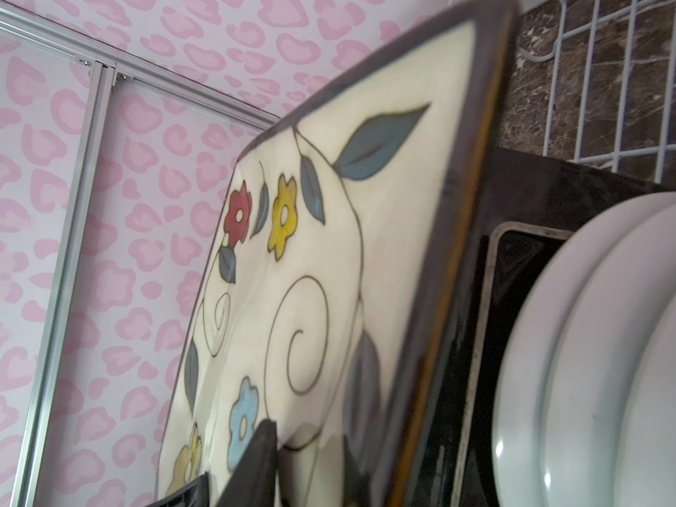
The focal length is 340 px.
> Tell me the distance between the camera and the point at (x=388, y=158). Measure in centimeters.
7.3 cm
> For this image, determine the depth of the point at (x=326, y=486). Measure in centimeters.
7.1 cm
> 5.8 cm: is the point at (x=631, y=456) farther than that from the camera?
Yes
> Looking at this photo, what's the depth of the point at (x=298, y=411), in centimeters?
8.7 cm
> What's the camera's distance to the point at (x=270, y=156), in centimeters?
15.0 cm
